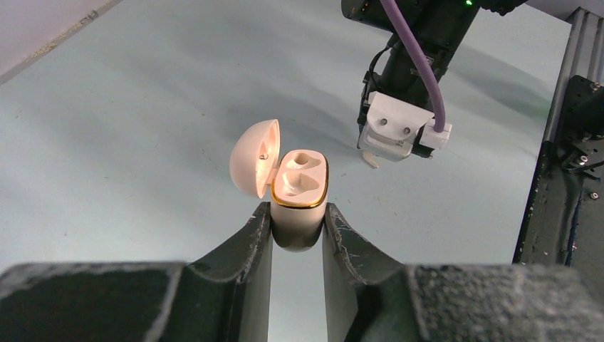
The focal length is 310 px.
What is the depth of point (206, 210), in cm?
37.3
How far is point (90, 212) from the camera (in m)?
0.356
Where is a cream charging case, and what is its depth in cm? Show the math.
Pixel: (294, 176)
Edges: (249, 128), (320, 228)
Size in pixels = √((320 - 249)² + (228 - 128)²) = 123 px
Physical size ≈ 5.1 cm
Depth = focal length · physical size / size in pixels = 310 · 5.1 / 123 = 12.9 cm
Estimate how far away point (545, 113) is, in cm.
50.4
